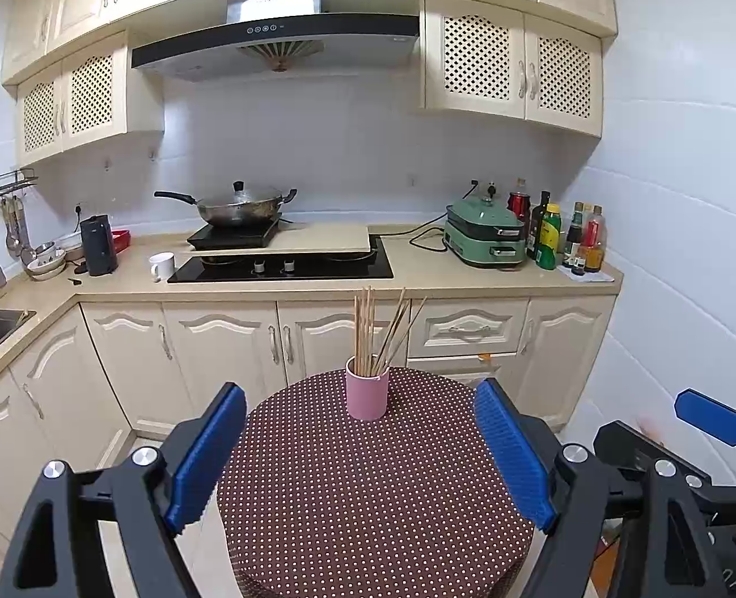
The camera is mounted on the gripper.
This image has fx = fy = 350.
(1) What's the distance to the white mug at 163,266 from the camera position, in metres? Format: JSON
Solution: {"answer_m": 1.043}
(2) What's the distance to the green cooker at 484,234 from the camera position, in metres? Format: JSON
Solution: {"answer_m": 1.119}
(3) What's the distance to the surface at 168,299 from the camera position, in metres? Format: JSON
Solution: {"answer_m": 1.002}
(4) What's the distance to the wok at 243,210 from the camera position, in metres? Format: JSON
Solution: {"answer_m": 1.089}
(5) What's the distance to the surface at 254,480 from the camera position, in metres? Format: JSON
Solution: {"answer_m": 0.515}
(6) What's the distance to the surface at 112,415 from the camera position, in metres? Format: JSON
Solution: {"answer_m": 1.143}
